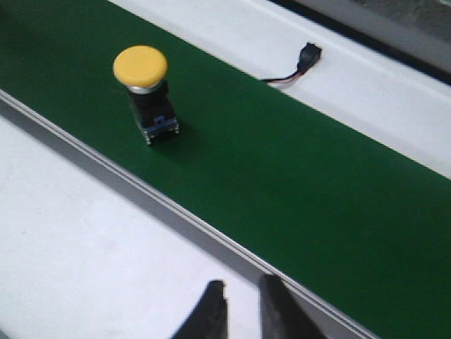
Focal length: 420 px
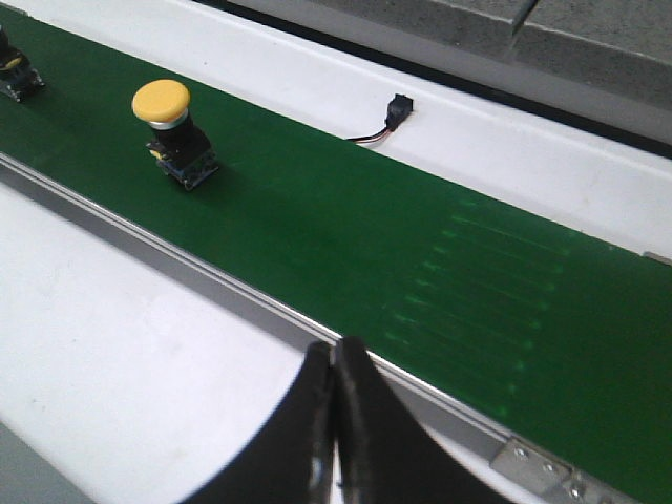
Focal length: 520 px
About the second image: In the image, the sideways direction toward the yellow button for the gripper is left.
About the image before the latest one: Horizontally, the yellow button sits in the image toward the left.
